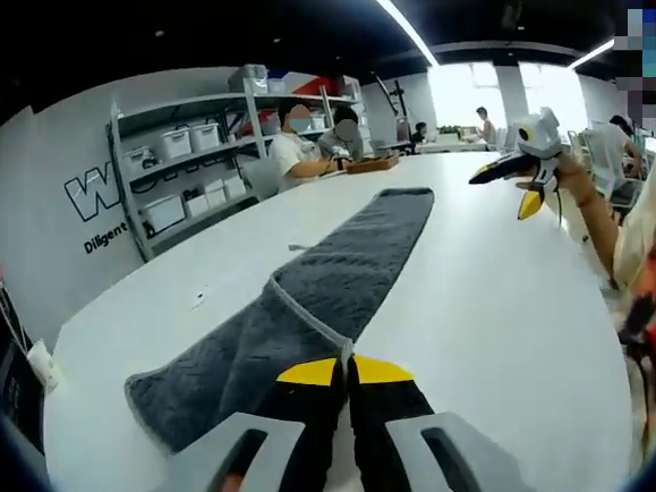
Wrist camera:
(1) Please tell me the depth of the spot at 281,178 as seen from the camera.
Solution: 1.66 meters
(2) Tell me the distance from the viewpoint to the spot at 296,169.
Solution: 1.55 meters
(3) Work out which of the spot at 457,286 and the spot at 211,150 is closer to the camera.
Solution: The spot at 457,286
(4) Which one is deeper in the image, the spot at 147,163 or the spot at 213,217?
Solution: The spot at 213,217
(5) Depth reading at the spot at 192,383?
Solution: 0.19 meters
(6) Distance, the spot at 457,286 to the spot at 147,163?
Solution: 2.20 meters
